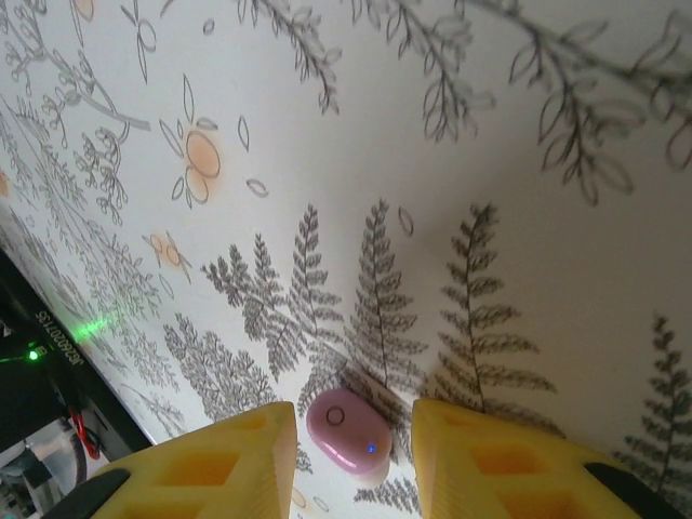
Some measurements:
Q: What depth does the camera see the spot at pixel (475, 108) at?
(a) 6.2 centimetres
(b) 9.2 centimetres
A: (a)
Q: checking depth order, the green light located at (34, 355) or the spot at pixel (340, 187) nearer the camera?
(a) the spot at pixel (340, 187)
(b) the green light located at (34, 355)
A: (a)
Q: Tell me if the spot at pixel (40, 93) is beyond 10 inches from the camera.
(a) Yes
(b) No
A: (b)
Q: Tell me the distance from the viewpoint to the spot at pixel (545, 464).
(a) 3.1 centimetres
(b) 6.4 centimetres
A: (b)
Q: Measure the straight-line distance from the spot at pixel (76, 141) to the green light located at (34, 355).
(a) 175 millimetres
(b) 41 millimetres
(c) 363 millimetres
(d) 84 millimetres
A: (a)
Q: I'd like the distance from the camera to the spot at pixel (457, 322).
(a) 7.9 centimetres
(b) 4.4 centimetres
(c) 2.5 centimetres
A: (a)
